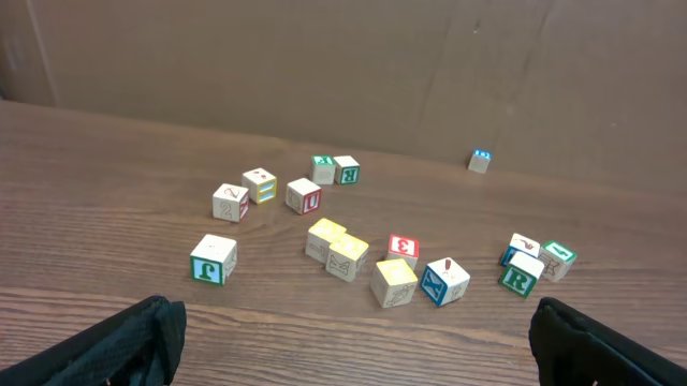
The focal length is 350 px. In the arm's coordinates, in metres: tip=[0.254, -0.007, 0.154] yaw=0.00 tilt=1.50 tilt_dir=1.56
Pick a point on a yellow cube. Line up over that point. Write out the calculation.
Yellow cube: pixel (394, 279)
Spot straight below the gripper: below the image
Gap right in the image ≈ 0.068 m
Gap up in the image ≈ 0.164 m
Image right, in the arm's axes = (cos(yaw), sin(yaw)) = (cos(0.00), sin(0.00)) = (1.000, 0.000)
Image up, in the arm's axes = (-sin(yaw), cos(yaw)) = (0.000, 1.000)
Move = gap right × image right + gap up × image up = 0.068 × (1.000, 0.000) + 0.164 × (0.000, 1.000) = (0.068, 0.164) m
Target = tip + move = (0.254, -0.007) + (0.068, 0.164) = (0.322, 0.157) m
Distance to move = √(0.068² + 0.164²) = 0.178 m
Already lined up (within 0.02 m)? 0.178 ≥ 0.02, so no
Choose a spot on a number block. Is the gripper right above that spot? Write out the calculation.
Number block: pixel (213, 255)
Spot straight below the gripper: below the image
Gap right in the image ≈ -0.091 m
Gap up in the image ≈ 0.167 m
Image right, in the arm's axes = (cos(yaw), sin(yaw)) = (cos(0.00), sin(0.00)) = (1.000, 0.000)
Image up, in the arm's axes = (-sin(yaw), cos(yaw)) = (0.000, 1.000)
Move = gap right × image right + gap up × image up = -0.091 × (1.000, 0.000) + 0.167 × (0.000, 1.000) = (-0.091, 0.167) m
Target = tip + move = (0.254, -0.007) + (-0.091, 0.167) = (0.163, 0.160) m
Distance to move = √((-0.091)² + 0.167²) = 0.190 m
Lined up (within 0.02 m)? 0.190 ≥ 0.02, so no
